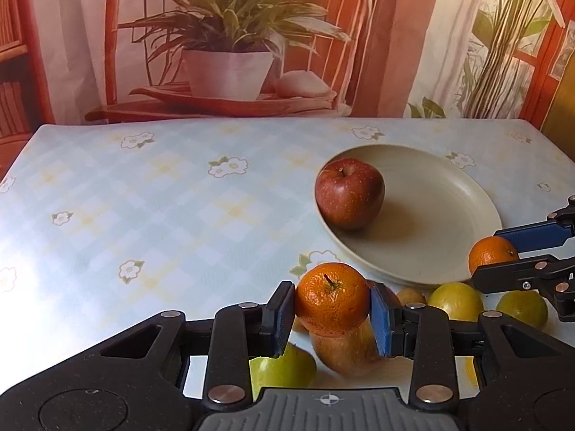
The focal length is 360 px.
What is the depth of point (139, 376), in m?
0.06
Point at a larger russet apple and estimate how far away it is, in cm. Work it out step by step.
Pixel: (349, 192)
Edge pixels: (349, 157), (349, 230)
Size in pixels = 230 - 157 = 73 px
Real size ≈ 6.3 cm
Distance = focal length * real size / size in pixels = 360 * 6.3 / 73 = 31.1 cm
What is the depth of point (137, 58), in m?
0.45
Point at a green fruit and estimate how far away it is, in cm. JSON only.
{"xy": [293, 369], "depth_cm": 19.0}
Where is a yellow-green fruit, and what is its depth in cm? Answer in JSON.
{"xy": [521, 305], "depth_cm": 23.8}
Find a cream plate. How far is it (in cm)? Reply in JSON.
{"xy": [435, 212], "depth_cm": 36.6}
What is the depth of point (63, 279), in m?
0.24
